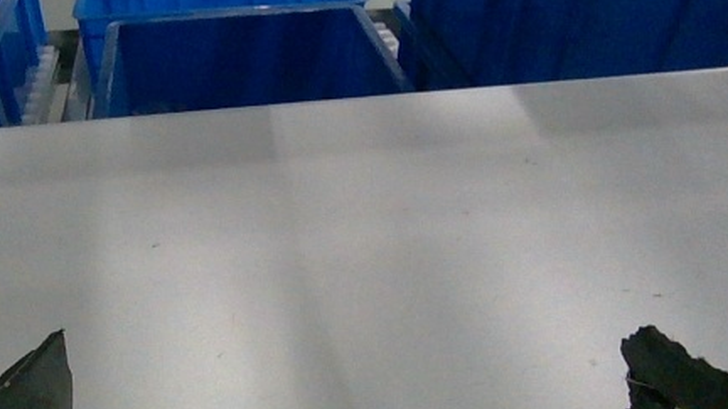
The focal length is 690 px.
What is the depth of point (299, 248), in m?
0.240
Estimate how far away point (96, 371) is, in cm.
20.8
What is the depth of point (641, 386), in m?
0.096
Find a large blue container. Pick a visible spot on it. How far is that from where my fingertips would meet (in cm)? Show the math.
Where the fingertips would meet: at (341, 378), depth ≈ 10.0 cm
Large blue container: at (299, 54), depth ≈ 98.1 cm
Ahead = object depth − fingertip depth = 98.1 − 10.0 = 88.1 cm
Right of the fingertips ≈ 1.6 cm
Down from the fingertips ≈ -26.6 cm
Total distance = √(ahead² + right² + down²) = √(88.1² + 1.6² + (-26.6)²) = 92.0 cm
